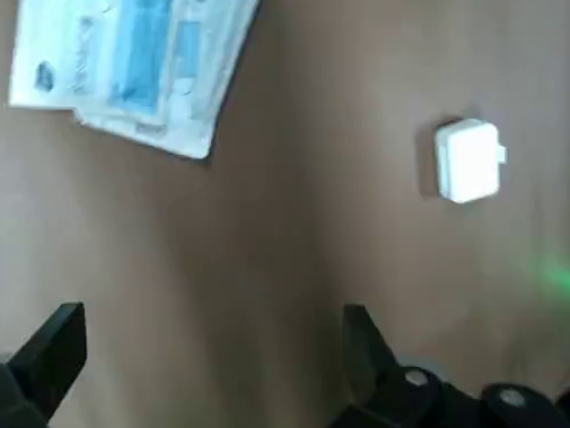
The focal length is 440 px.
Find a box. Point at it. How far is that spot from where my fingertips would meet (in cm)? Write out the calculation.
Where the fingertips would meet: at (217, 312), depth: about 15.6 cm
Box: at (466, 159), depth: about 60.1 cm
Ahead = object depth - fingertip depth = 60.1 - 15.6 = 44.5 cm
Right of the fingertips: about 32.1 cm
Down from the fingertips: about -6.5 cm
Straight-line distance = sqrt(ahead^2 + right^2 + down^2) = sqrt(44.5^2 + 32.1^2 + (-6.5)^2) = 55.3 cm
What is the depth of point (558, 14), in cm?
65.8
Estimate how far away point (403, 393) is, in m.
0.091
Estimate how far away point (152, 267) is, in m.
0.514
